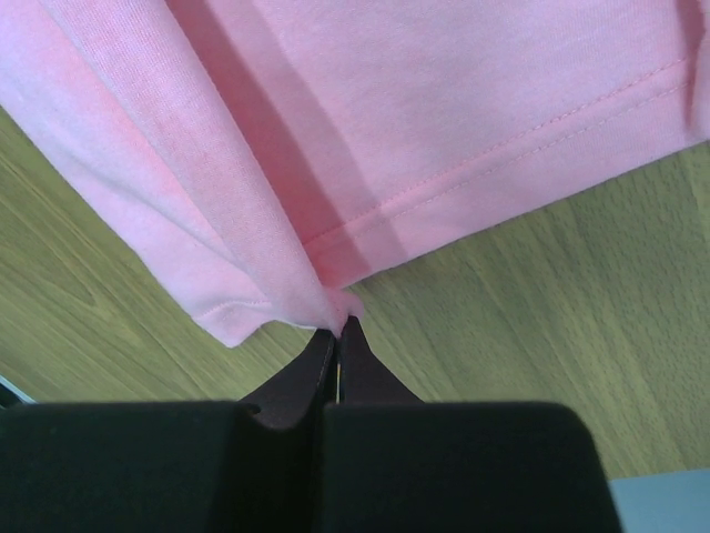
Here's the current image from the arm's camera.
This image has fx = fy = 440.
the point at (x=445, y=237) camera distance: 6.0in
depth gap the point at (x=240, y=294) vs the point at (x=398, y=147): 1.6in
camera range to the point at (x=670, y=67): 4.4in
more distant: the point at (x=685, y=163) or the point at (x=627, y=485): the point at (x=627, y=485)
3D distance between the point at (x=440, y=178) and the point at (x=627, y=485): 7.4in
